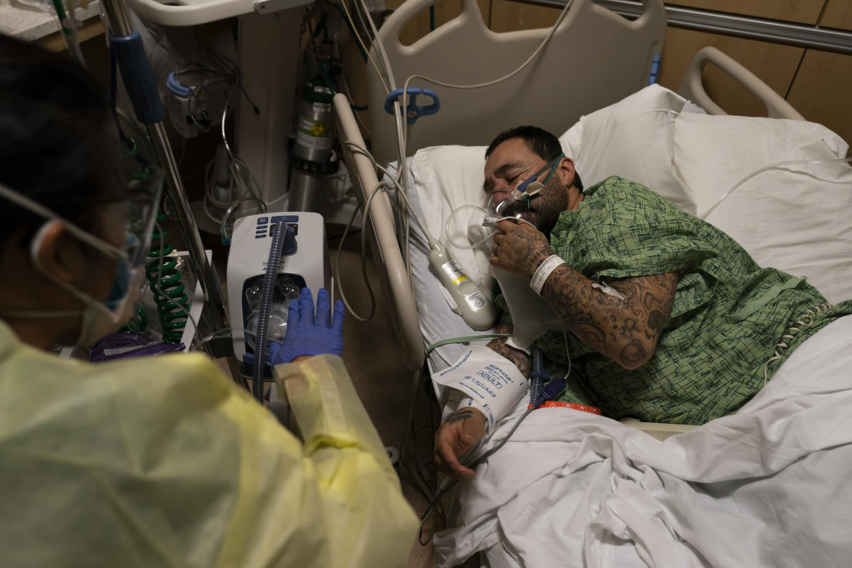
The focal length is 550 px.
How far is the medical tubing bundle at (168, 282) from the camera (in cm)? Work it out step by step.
Opposite edges: (153, 234), (180, 342)
Actual span ≈ 25.0 cm
Span in the image = √((180 − 153)² + (342 − 234)²) = 111 px
Depth = focal length × actual span / span in the image = 550 × 25.0 / 111 = 123.9 cm
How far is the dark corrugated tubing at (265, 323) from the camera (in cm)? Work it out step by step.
Opposite edges: (279, 220), (254, 397)
Actual span ≈ 33.7 cm
Span in the image = √((279 − 254)² + (397 − 220)²) = 179 px
Depth = focal length × actual span / span in the image = 550 × 33.7 / 179 = 103.5 cm
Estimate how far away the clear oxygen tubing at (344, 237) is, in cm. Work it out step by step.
Opposite edges: (358, 202), (364, 323)
Actual span ≈ 30.2 cm
Span in the image = √((364 − 358)² + (323 − 202)²) = 121 px
Depth = focal length × actual span / span in the image = 550 × 30.2 / 121 = 137.3 cm
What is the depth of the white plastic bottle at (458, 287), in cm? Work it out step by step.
Opposite edges: (428, 255), (492, 327)
Actual span ≈ 26.4 cm
Span in the image = √((492 − 428)² + (327 − 255)²) = 96 px
Depth = focal length × actual span / span in the image = 550 × 26.4 / 96 = 151.2 cm
